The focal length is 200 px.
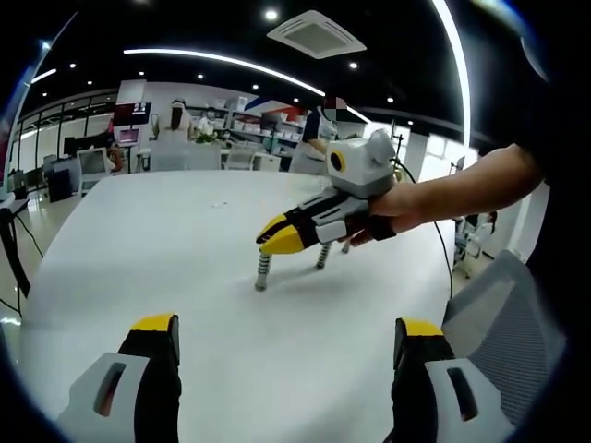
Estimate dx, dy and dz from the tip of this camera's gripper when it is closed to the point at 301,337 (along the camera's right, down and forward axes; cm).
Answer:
(0.6, 6.2, 7.5)

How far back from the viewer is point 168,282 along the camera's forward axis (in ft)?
0.71

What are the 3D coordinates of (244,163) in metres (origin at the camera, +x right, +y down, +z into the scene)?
(-0.759, -1.005, 2.889)

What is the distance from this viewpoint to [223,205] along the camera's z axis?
1.736 ft

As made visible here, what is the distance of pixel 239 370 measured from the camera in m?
0.14

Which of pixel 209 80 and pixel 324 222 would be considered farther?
pixel 209 80

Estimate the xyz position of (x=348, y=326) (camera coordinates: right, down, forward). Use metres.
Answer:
(0.070, 0.123, 0.214)

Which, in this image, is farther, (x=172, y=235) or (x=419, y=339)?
(x=172, y=235)

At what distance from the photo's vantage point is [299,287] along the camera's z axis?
10.71 inches

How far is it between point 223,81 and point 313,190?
15.971 ft

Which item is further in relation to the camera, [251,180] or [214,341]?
[251,180]

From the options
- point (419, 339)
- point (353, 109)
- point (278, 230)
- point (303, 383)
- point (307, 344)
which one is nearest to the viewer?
point (419, 339)

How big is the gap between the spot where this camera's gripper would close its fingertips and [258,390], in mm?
89

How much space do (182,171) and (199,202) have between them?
57.0 cm

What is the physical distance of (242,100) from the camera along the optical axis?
4.16 meters

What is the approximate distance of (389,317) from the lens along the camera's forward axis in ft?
0.77

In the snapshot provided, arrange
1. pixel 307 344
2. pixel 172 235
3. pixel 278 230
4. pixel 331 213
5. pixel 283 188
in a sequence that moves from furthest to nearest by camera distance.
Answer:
pixel 283 188 > pixel 172 235 > pixel 278 230 > pixel 331 213 > pixel 307 344

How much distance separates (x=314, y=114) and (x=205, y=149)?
0.89 m

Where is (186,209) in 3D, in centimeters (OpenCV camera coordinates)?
(-27.8, -4.9, 45.5)

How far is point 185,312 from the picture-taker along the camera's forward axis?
183 millimetres

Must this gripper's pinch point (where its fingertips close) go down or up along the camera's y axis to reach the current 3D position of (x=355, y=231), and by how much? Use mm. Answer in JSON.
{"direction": "up", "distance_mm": 54}

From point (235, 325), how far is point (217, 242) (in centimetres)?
18.9

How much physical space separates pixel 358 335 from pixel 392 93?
16.834 feet

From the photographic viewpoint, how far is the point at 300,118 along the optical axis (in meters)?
5.11

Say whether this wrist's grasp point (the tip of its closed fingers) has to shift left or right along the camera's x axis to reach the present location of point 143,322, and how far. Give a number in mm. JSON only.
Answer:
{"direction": "left", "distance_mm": 84}

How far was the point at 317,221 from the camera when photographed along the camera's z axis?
211 millimetres

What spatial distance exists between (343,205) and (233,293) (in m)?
0.17
